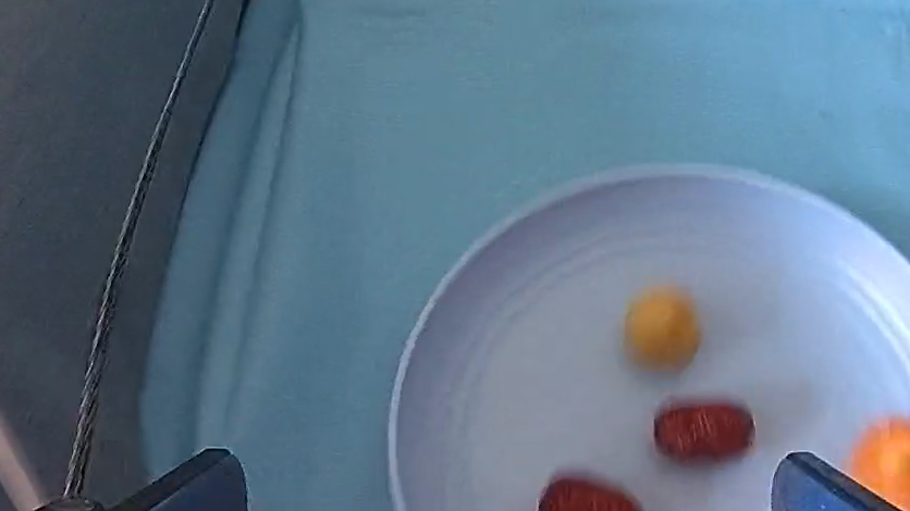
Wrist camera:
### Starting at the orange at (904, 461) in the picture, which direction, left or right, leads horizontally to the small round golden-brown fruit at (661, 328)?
left

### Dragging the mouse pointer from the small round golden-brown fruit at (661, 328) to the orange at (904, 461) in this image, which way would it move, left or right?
right

